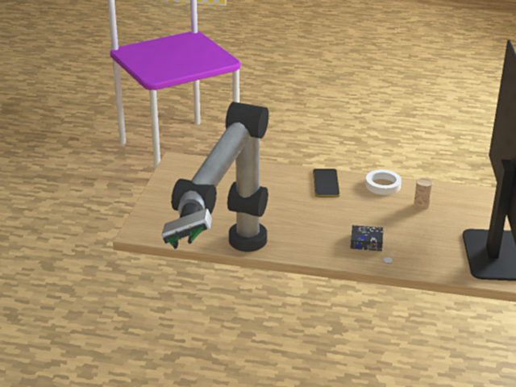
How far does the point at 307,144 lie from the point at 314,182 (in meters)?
1.449

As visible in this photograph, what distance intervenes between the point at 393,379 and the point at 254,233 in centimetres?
79.3

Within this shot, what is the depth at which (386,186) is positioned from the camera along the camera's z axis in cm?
268.7

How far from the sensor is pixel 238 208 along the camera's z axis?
7.862ft

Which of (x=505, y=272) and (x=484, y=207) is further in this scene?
(x=484, y=207)

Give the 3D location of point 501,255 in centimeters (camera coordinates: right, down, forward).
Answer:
(64.2, 16.5, 242.5)

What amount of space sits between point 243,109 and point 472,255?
0.729 metres

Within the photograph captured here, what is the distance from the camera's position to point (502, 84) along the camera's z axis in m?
2.452

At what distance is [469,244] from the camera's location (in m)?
2.468

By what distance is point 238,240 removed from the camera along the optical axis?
7.996ft

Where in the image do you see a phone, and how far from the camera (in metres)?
(326, 183), 2.730 metres

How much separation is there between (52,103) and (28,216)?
3.262 feet

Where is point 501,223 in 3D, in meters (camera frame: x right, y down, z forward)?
(0.626, 0.078, 2.356)

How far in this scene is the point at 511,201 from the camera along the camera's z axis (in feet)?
7.535

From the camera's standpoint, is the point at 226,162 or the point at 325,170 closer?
the point at 226,162

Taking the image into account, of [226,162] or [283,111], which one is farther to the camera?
[283,111]

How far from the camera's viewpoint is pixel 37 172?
155.64 inches

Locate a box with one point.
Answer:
(367,238)

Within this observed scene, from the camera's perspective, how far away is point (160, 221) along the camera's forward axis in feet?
8.435
